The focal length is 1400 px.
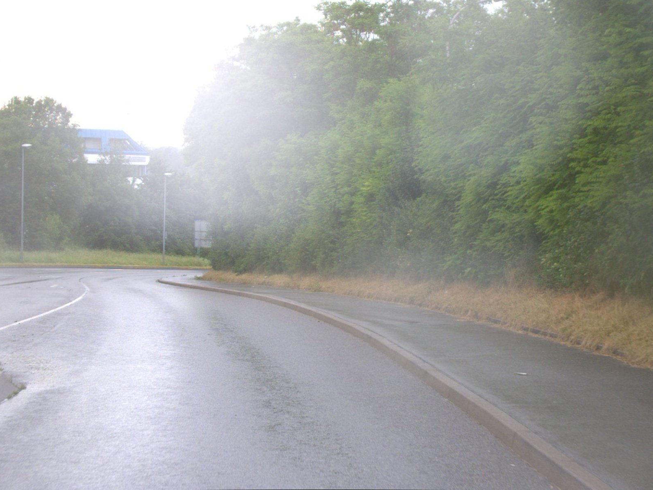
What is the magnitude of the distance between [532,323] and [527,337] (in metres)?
1.87

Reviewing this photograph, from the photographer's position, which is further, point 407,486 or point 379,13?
point 379,13

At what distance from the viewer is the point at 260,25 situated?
236 ft

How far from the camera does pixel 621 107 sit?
64.9 feet

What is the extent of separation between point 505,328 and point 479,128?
7938 millimetres

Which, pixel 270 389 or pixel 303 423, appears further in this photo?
pixel 270 389

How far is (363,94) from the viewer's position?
188ft

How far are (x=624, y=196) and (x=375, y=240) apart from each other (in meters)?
20.8

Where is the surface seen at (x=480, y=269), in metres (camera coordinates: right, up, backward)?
(2.98, -0.47, -27.16)

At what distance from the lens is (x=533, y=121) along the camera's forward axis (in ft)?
86.0

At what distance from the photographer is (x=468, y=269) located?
2862cm

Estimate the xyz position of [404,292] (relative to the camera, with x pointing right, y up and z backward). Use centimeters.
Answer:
(181, -111, -3238)

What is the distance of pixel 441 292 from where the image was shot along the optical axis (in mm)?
29283

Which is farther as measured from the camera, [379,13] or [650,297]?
[379,13]

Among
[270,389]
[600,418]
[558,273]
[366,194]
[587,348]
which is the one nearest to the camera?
[600,418]

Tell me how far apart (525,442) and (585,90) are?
12.6 meters

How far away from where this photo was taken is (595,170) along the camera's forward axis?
21168 mm

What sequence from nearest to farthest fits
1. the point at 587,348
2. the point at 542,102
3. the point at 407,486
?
the point at 407,486 → the point at 587,348 → the point at 542,102

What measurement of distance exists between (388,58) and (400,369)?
35.9m

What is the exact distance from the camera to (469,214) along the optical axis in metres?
28.9

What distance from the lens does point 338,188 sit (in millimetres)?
45405

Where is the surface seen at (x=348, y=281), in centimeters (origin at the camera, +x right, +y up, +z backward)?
(63, -104, -4084)

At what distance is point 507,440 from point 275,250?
147 feet
